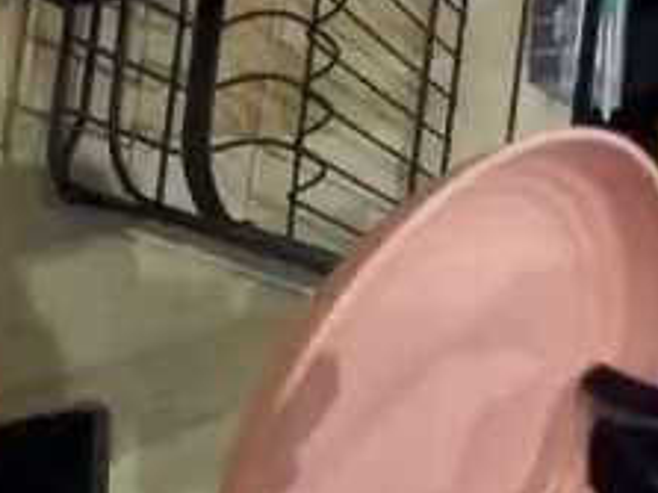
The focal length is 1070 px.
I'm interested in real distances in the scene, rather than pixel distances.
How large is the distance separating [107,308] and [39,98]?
93 millimetres

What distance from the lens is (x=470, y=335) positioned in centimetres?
28.1

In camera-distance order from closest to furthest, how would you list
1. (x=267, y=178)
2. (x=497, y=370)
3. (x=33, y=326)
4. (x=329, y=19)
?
(x=497, y=370) < (x=33, y=326) < (x=267, y=178) < (x=329, y=19)

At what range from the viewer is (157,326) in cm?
47.5

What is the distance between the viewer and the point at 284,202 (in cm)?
56.5

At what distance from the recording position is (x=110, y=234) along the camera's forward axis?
1.456 feet

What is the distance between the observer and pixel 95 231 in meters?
0.436

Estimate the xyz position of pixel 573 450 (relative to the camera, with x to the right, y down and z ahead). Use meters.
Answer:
(0.065, 0.056, 0.309)

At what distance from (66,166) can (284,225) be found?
0.570 ft

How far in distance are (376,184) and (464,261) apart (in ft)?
1.293

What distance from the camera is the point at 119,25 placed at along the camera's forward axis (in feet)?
1.439

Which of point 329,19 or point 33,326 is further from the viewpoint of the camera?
point 329,19

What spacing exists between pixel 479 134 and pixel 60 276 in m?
0.459

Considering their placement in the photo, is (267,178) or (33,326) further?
(267,178)

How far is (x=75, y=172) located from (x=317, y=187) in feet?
0.651

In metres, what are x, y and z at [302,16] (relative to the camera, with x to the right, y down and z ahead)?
(-0.016, -0.118, 0.573)

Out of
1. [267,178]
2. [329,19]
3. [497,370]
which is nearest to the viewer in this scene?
[497,370]

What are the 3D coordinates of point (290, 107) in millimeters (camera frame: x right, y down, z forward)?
(-21, -71, 569)

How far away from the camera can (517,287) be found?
0.286 m

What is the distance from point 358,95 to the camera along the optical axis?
638mm

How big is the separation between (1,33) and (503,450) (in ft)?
0.746

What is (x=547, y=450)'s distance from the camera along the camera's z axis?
31.0 cm

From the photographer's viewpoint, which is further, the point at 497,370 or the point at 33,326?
the point at 33,326
